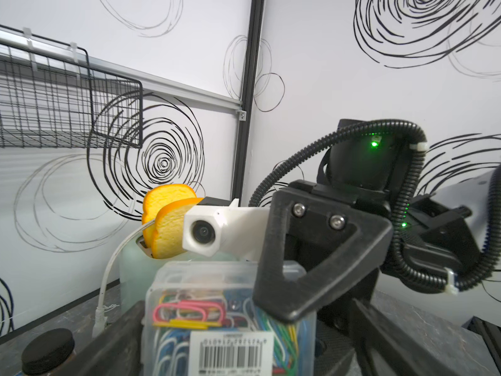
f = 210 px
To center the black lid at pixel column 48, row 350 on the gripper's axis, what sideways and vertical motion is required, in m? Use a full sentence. To line the gripper up with the black lid at pixel column 48, row 350 in its own frame, it should move 0.222 m to the left and 0.164 m down.
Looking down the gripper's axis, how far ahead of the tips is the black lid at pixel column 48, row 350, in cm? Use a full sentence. Counting only the direction the gripper points, the black lid at pixel column 48, row 350 is ahead of the jaw tips by 6.9 cm.
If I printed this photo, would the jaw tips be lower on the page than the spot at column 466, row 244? Yes.
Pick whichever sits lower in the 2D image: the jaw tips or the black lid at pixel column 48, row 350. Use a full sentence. In the 2D image, the black lid at pixel column 48, row 350 appears lower than the jaw tips.
